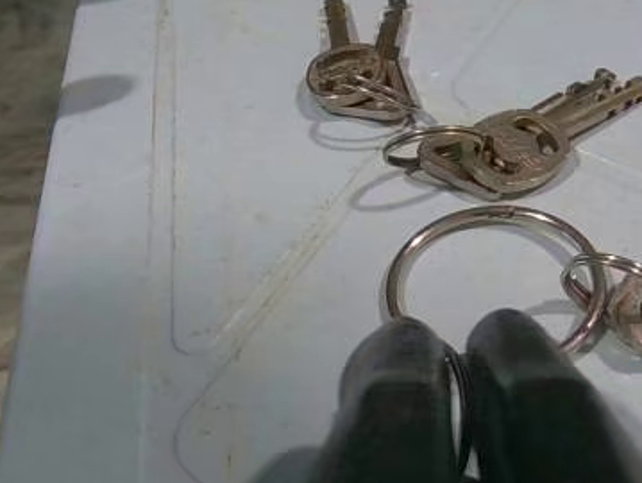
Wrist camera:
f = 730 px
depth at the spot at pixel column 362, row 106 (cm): 19.0
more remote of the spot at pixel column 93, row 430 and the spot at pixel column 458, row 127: spot at pixel column 458, row 127
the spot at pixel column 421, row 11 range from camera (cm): 22.6
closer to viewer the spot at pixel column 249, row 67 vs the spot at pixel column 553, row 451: spot at pixel column 553, row 451
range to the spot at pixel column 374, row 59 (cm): 20.0
